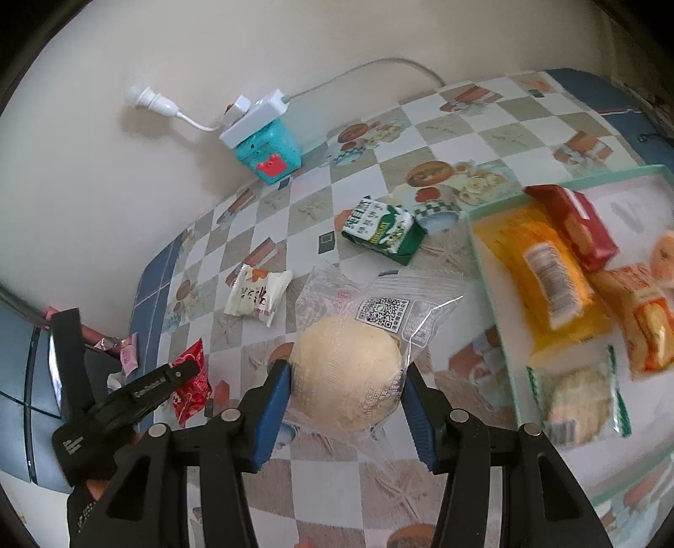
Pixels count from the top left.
pixel x=287, y=211 depth estimate (inches): 13.2
more remote of pixel x=413, y=147 and pixel x=556, y=317: pixel x=413, y=147
distance from camera to pixel x=268, y=466 (inches): 8.0
camera-to-pixel x=268, y=249 distance (inches): 12.6
pixel x=413, y=147 → pixel x=268, y=249 length (inches): 8.8
depth of pixel x=468, y=260 (inches): 7.6
